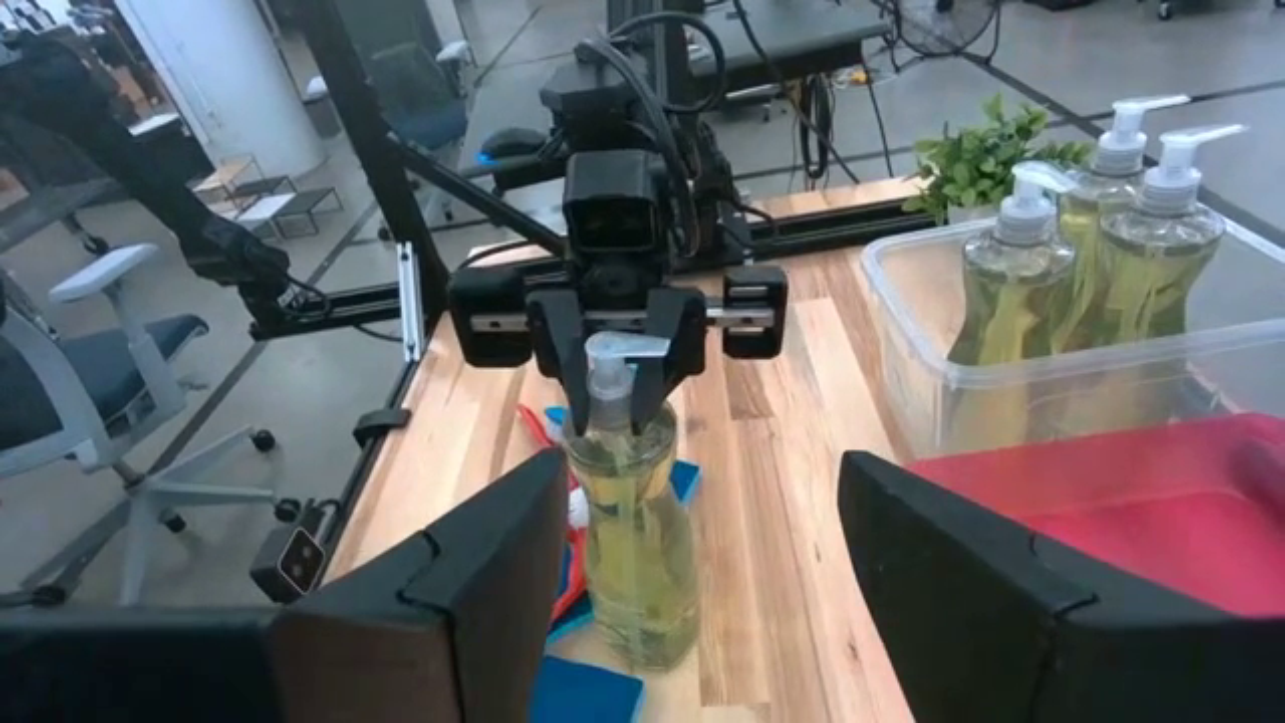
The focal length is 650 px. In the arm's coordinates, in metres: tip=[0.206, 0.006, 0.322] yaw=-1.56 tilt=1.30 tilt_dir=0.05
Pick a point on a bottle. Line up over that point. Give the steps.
Bottle: at (631, 527)
Where the gripper would land: below the image
Error right in the image ≈ -0.049 m
Error up in the image ≈ 0.154 m
Image right, in the arm's axes = (cos(yaw), sin(yaw)) = (cos(-1.56), sin(-1.56)) = (0.011, -1.000)
Image up, in the arm's axes = (-sin(yaw), cos(yaw)) = (1.000, 0.011)
Move = error right * image right + error up * image up = -0.049 * (0.011, -1.000) + 0.154 * (1.000, 0.011) = (0.153, 0.051) m
Goal = tip + move = (0.206, 0.006) + (0.153, 0.051) = (0.359, 0.057) m
Distance to move = sqrt(0.153^2 + 0.051^2) = 0.161 m
Lined up before the move (within 0.02 m)? 0.161 >= 0.02, so no
